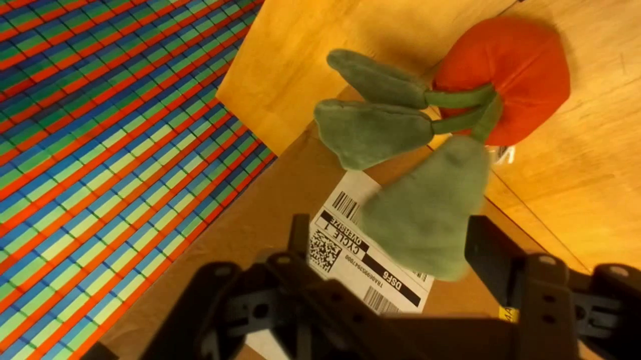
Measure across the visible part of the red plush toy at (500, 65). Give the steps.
Physical size ≈ 7.9 cm
Edge pixels: (467, 31), (549, 117)
Size in pixels = √((549 − 467)² + (117 − 31)²) = 119 px
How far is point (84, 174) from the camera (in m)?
0.586
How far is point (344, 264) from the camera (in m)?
0.253
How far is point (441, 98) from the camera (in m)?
0.247
